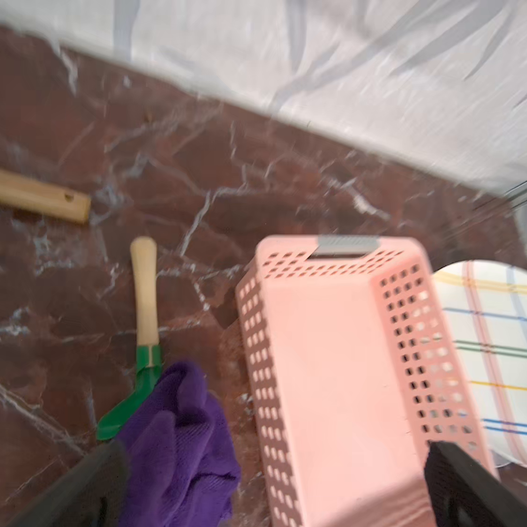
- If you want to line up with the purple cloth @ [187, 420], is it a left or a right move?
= left
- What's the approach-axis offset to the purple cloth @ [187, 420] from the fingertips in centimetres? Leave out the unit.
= 9.2
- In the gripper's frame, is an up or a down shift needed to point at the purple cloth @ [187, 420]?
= down
